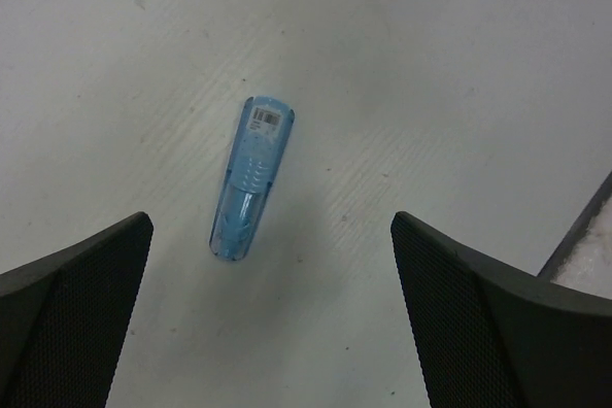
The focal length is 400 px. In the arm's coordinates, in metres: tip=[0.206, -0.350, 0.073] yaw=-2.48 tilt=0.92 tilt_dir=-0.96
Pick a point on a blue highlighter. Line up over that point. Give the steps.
Blue highlighter: at (267, 117)
Going straight down, the gripper lands at: (262, 227)
Error right in the image ≈ 0.002 m
Error up in the image ≈ 0.056 m
Image right, in the arm's axes = (cos(yaw), sin(yaw)) = (cos(-2.48), sin(-2.48)) = (-0.789, -0.614)
Image up, in the arm's axes = (-sin(yaw), cos(yaw)) = (0.614, -0.789)
Move = error right × image right + error up × image up = 0.002 × (-0.789, -0.614) + 0.056 × (0.614, -0.789) = (0.033, -0.045) m
Goal = tip + move = (0.206, -0.350) + (0.033, -0.045) = (0.239, -0.395) m
Distance to move = √(0.033² + (-0.045)²) = 0.056 m
Lined up to begin with (within 0.02 m)? 0.056 ≥ 0.02, so no
